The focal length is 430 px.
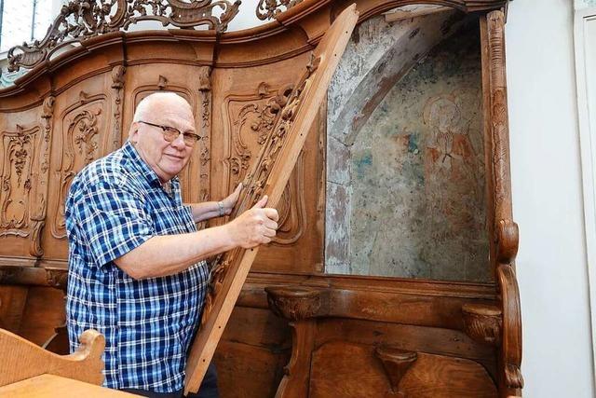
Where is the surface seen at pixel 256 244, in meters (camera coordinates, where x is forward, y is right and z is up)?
(1.25, -0.12, -0.13)

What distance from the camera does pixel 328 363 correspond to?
6.32ft

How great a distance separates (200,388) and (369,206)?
155 centimetres

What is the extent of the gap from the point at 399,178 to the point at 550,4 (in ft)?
4.05

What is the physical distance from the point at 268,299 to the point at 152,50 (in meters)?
1.91

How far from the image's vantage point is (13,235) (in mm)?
3504

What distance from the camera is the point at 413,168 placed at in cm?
276

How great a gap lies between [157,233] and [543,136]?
6.35 ft

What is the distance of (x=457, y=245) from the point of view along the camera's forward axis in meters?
2.61

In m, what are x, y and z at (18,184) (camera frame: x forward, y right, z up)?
(3.56, -2.31, 0.12)

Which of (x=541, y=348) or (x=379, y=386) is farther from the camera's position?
(x=541, y=348)

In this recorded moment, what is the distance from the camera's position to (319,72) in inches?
58.0

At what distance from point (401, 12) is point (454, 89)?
0.62 meters

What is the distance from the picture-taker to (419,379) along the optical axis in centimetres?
175

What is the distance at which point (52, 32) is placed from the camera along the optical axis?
130 inches

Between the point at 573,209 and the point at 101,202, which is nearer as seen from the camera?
the point at 101,202

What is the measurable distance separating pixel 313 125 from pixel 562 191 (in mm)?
1295

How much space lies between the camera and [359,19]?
2166mm

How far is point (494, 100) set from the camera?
1.77 metres

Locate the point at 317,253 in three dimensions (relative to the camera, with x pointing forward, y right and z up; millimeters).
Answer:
(2203, 98, -281)

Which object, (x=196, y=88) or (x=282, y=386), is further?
(x=196, y=88)

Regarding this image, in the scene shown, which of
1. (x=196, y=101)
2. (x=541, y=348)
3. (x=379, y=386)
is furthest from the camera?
(x=196, y=101)

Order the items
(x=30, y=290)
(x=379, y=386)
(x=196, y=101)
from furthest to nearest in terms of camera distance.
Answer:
(x=30, y=290), (x=196, y=101), (x=379, y=386)
